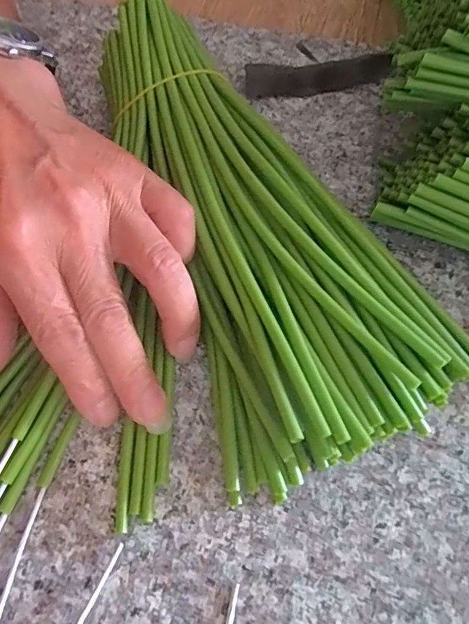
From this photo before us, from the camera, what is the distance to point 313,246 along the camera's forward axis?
20.5 cm

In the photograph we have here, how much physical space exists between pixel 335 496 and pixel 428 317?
0.088 metres

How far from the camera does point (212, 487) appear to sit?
0.198 m

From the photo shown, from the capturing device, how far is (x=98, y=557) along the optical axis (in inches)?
7.39

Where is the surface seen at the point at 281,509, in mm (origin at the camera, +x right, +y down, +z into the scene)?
(20, 84, 195)

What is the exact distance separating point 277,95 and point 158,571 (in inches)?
10.97

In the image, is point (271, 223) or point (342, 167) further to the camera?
point (342, 167)

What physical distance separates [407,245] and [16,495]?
0.227 meters

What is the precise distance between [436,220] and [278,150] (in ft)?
0.273

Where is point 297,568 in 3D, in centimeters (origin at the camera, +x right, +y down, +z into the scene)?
(2.5, 10.4, 18.5)

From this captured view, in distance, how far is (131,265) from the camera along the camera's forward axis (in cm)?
19.2

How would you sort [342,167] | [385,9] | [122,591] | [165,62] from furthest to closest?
[385,9] → [342,167] → [165,62] → [122,591]

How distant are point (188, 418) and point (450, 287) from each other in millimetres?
149

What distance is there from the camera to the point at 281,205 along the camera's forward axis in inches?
8.31

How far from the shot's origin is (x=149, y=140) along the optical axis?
237mm

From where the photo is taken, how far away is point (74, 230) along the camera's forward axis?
17.7 cm

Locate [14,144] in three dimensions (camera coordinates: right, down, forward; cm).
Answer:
(-8.9, -6.8, 18.1)

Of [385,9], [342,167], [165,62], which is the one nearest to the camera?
[165,62]

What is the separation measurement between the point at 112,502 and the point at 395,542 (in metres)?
0.120

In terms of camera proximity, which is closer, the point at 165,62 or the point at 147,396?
the point at 147,396

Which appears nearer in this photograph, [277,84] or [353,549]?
[353,549]

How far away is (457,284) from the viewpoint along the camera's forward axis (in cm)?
23.9

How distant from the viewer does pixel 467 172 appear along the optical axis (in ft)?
0.662
